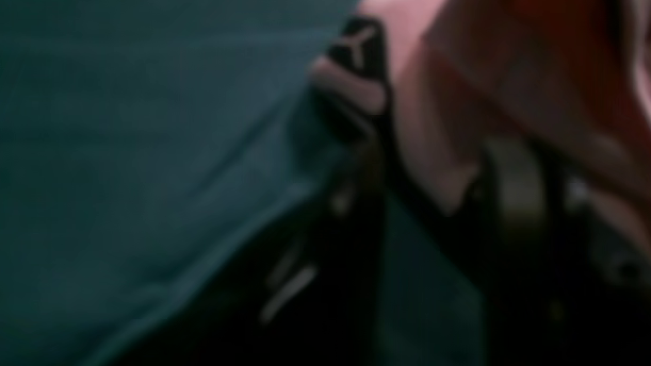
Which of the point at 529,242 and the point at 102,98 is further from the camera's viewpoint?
the point at 102,98

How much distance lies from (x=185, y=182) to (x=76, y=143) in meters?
0.025

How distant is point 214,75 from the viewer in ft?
0.528

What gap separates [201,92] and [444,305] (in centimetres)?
8.6

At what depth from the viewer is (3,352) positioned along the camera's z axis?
0.470 ft

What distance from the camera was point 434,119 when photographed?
0.481ft

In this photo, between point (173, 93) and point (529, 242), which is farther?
point (173, 93)

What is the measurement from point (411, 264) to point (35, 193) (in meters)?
0.092

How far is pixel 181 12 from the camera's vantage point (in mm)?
163

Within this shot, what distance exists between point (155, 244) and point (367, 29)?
7.5 centimetres

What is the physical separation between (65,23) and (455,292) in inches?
4.68

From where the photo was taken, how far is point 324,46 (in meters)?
0.167

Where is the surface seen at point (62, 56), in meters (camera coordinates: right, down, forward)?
(-0.060, -0.029, 0.156)

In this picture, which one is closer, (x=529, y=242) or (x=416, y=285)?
(x=529, y=242)

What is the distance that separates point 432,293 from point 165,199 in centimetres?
7.3

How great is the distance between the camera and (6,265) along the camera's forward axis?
0.147 meters

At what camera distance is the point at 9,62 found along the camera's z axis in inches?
6.08

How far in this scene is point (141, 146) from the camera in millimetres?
155

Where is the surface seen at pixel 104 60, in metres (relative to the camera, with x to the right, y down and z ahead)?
(-0.051, -0.029, 0.158)

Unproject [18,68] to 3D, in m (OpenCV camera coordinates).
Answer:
(-0.069, -0.026, 0.154)

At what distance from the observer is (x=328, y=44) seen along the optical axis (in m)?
0.168
